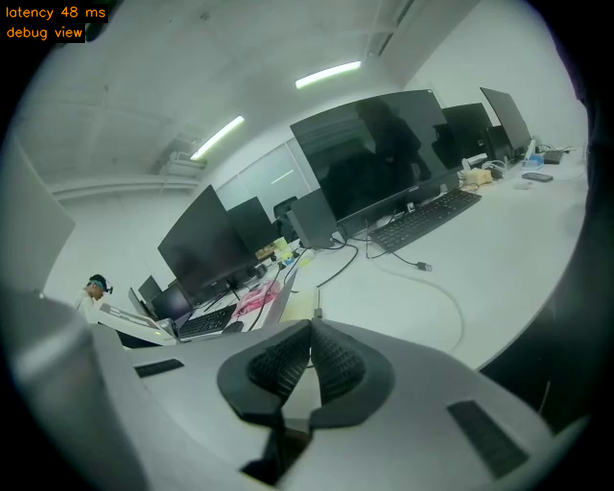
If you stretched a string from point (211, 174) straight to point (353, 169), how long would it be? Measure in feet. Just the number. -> 13.7
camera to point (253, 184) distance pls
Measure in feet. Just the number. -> 10.5
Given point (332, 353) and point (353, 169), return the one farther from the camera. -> point (353, 169)
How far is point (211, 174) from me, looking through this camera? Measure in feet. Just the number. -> 10.4
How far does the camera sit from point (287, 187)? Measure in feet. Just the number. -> 10.4
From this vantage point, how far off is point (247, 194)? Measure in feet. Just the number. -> 10.7
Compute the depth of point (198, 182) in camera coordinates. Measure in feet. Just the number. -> 10.4
